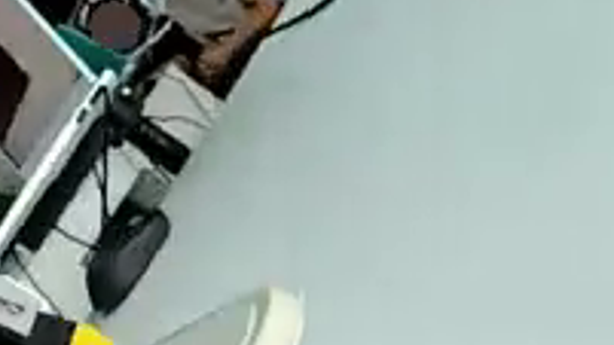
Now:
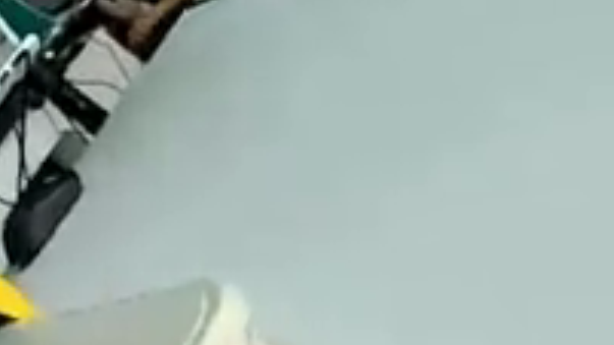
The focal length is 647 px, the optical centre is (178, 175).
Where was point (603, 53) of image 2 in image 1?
out of view
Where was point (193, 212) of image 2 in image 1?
[263, 249]
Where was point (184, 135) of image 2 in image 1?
[252, 169]
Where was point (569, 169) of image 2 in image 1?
out of view
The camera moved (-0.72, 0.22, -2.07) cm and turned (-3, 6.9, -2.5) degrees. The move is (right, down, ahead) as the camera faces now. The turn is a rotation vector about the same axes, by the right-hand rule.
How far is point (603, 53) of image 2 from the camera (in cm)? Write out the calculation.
Match in image 1: out of view, so can't triangulate
Depth ~ 19.2 cm
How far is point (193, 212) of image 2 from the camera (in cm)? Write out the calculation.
Match in image 1: (263, 249)
Lens distortion: small
Corrected for the turn = (263, 249) rotated by (3, -6.9, 2.5) degrees = (182, 216)
Shift in x = 182 - 193 = -11 px
Pixels from centre = 182 - 178 = 4 px
Depth = (focal length * move right - pixels from centre * move ahead) / shift = (647 * (-0.72) - 4 * (-2.07)) / (-11) = (-465.84 - (-8.28)) / (-11) = -457.56 / (-11) = 41.6 cm
